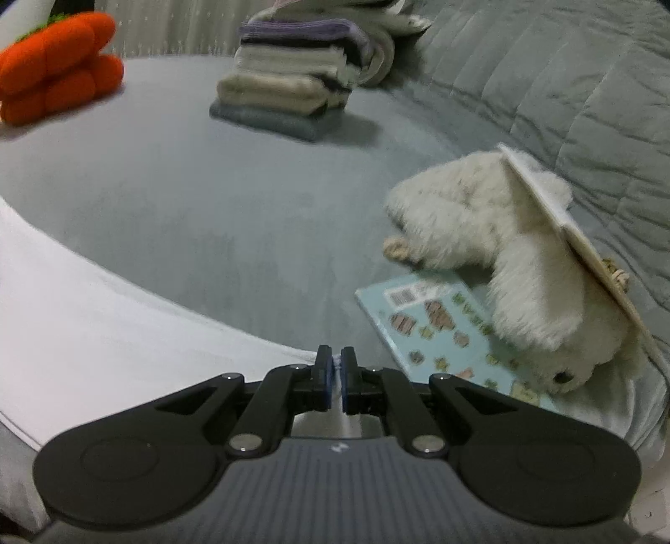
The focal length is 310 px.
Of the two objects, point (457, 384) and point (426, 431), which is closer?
point (426, 431)

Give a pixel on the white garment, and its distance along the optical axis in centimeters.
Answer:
[105,301], 16.0 centimeters

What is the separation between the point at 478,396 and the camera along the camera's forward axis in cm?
7.5

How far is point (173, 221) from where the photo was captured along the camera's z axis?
23.7cm

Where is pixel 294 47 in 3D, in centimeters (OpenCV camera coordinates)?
(-6.6, -34.6, 37.1)

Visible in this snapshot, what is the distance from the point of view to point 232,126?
0.424 metres

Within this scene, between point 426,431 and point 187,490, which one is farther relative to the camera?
point 426,431

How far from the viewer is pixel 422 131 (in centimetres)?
58.3

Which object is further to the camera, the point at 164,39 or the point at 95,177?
the point at 164,39

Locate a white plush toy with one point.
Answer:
(503,251)

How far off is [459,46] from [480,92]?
24.8cm

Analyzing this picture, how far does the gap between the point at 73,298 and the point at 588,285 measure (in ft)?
1.097

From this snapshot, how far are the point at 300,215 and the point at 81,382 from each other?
22.3 centimetres

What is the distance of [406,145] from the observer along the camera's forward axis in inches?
19.59

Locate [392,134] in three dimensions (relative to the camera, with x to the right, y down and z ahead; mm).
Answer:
(98, -265, 529)

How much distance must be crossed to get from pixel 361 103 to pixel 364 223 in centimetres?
55.0

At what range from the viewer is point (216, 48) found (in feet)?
5.737

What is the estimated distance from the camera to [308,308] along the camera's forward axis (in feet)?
0.673

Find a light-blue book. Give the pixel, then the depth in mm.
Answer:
(444,335), 204 mm

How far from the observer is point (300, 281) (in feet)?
0.724

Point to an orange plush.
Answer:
[59,67]
